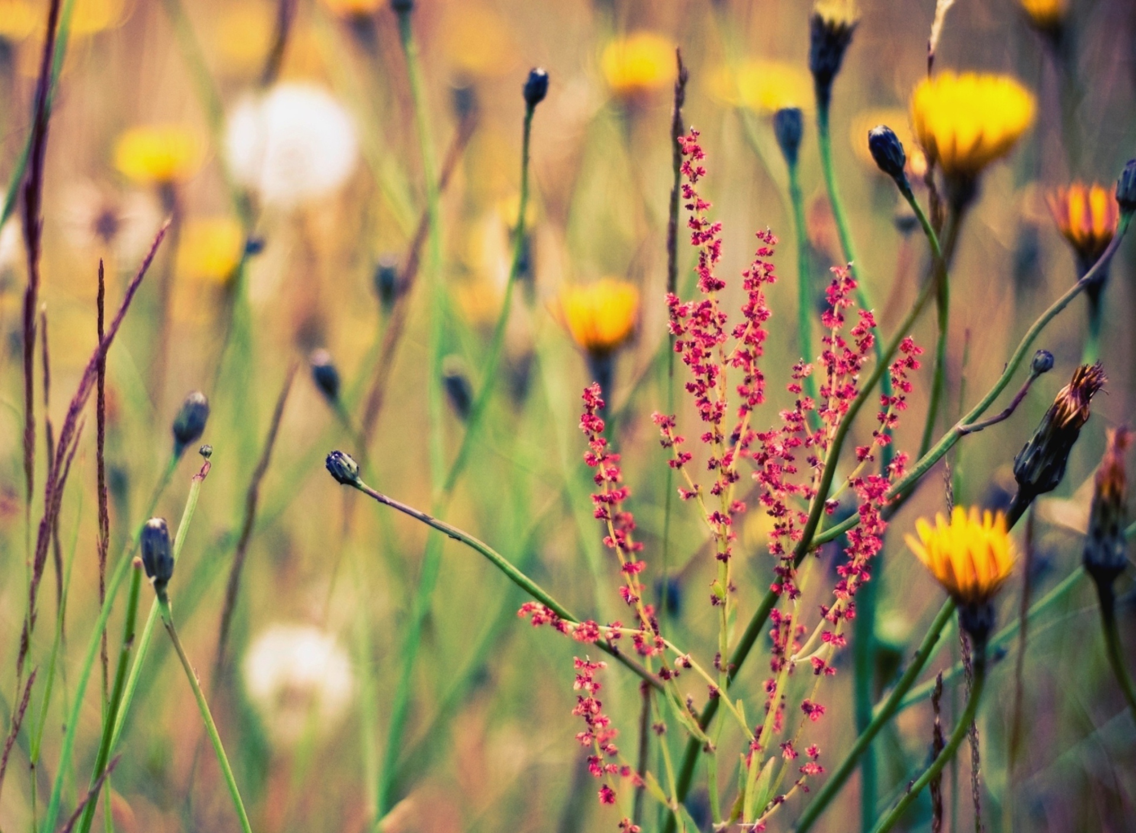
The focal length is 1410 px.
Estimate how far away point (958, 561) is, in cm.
25.2
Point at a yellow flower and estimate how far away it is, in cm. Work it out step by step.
Location: (969, 119)
Opposite edges: (915, 131), (1035, 106)
Apparent span = sqrt((1035 - 915)^2 + (131 - 106)^2) = 123 px
Physical span: about 2.7 cm
Distance from the camera = focal length * physical span / apparent span = 1410 * 2.7 / 123 = 31.0 cm
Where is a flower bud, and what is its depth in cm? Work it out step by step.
Location: (1109, 514)
Opposite edges: (1102, 588), (1117, 429)
Apparent span = sqrt((1117 - 1102)^2 + (588 - 429)^2) = 160 px
Physical span: about 2.9 cm
Distance from the camera = focal length * physical span / apparent span = 1410 * 2.9 / 160 = 25.6 cm
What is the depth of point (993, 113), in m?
0.307
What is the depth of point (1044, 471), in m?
0.271
